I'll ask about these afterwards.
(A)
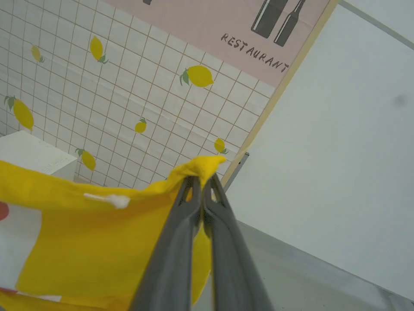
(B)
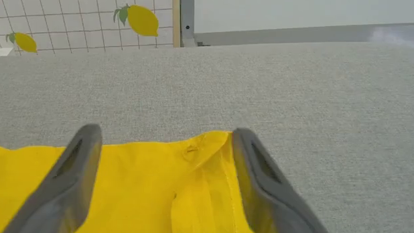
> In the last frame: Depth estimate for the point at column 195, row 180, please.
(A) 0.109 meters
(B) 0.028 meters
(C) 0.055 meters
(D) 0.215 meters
D
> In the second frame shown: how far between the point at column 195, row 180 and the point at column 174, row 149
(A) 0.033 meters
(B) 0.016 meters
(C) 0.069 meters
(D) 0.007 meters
A
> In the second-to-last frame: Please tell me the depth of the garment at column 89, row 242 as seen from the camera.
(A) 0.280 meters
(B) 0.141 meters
B
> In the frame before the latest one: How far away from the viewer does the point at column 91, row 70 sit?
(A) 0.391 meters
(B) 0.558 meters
B
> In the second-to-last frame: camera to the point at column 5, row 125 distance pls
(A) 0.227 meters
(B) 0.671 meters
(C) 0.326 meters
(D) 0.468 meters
B
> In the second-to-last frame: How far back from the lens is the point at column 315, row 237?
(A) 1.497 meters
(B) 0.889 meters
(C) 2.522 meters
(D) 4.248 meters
B
